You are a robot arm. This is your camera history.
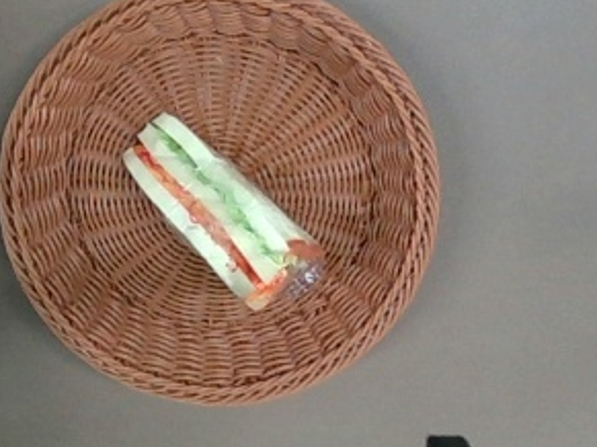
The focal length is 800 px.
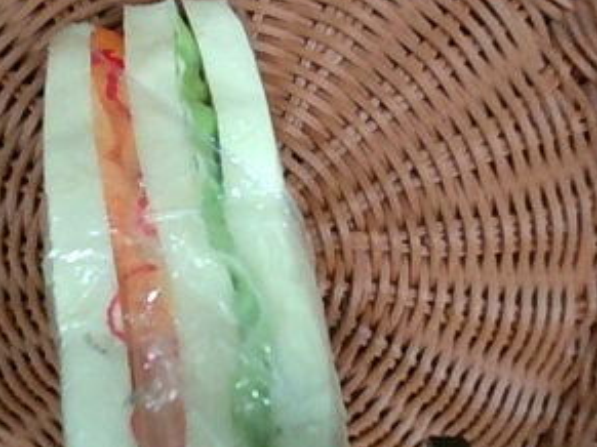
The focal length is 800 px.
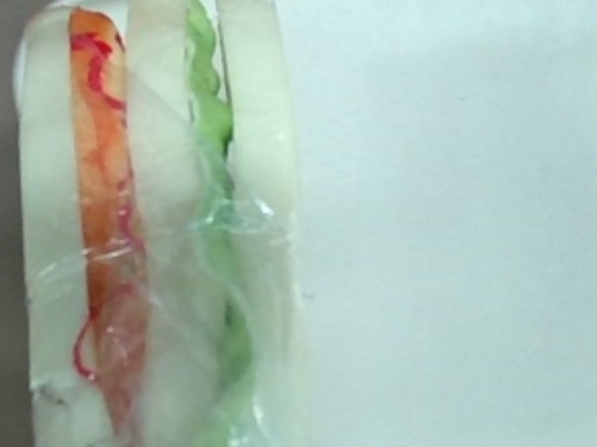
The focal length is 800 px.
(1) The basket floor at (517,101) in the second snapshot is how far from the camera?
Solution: 21.4 centimeters
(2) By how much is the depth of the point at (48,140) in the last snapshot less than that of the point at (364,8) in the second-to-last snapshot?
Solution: 9.0 centimeters
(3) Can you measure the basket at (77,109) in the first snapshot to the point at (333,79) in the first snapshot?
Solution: 17.8 centimeters
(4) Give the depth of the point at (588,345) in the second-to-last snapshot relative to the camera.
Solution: 22.9 centimeters
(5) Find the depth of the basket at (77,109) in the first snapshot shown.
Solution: 53.9 centimeters
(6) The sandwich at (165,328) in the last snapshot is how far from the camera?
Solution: 10.9 centimeters
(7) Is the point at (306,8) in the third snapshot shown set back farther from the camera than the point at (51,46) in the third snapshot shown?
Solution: yes
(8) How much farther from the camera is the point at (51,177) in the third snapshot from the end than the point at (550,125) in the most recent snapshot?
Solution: 25.4 centimeters
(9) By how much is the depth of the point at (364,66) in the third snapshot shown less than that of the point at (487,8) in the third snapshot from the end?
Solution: 27.4 centimeters
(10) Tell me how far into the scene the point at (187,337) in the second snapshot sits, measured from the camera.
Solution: 14.3 centimeters
